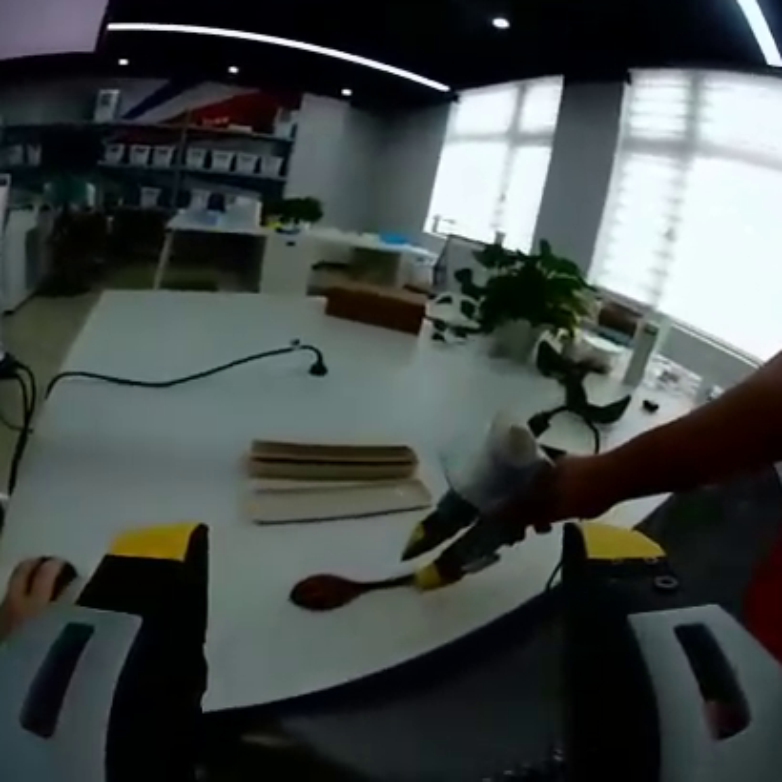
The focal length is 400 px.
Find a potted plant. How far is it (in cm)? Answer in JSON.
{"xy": [536, 292], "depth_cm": 115.6}
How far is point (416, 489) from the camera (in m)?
0.54
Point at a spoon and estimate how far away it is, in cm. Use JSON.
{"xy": [321, 592], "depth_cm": 33.7}
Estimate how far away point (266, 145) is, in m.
4.98
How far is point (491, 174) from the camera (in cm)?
391.2
